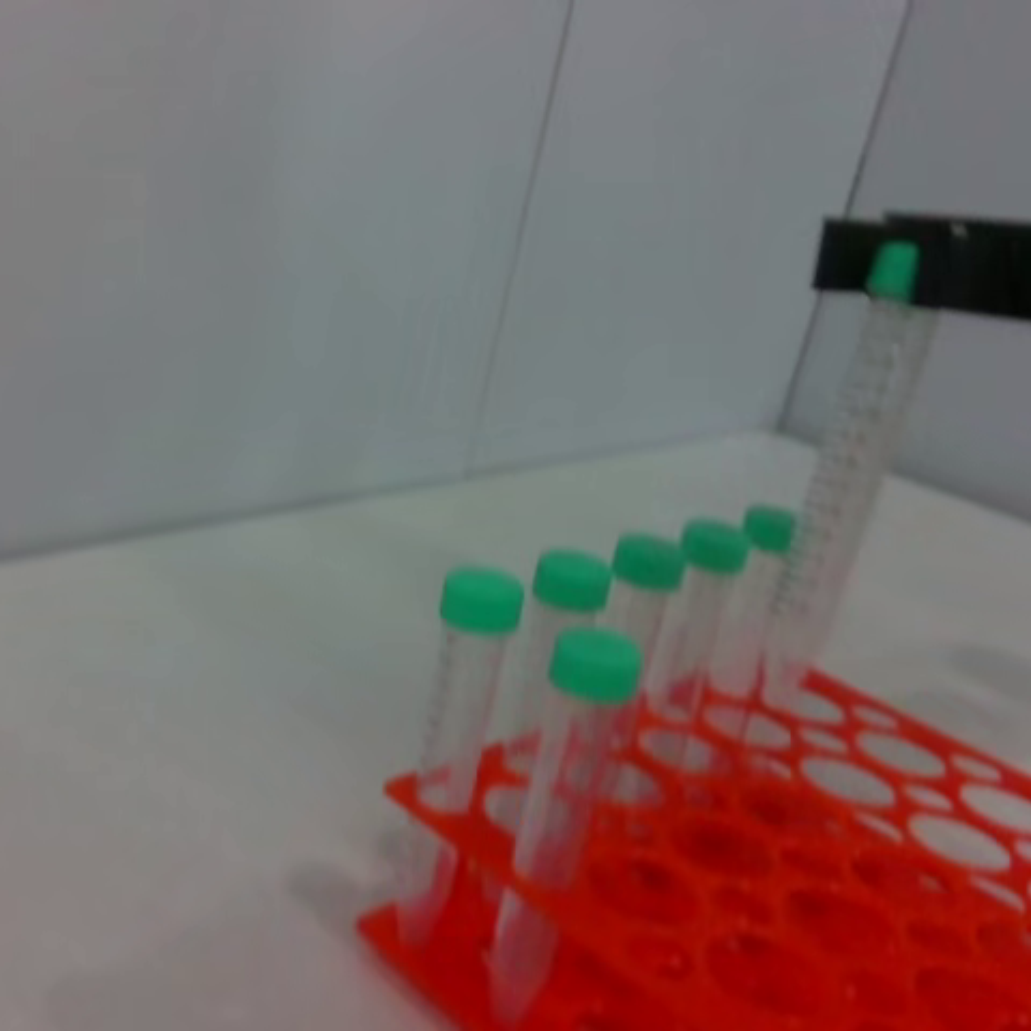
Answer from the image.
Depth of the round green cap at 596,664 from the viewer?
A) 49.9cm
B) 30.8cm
B
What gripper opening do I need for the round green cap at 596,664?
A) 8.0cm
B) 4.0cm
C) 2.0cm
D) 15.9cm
C
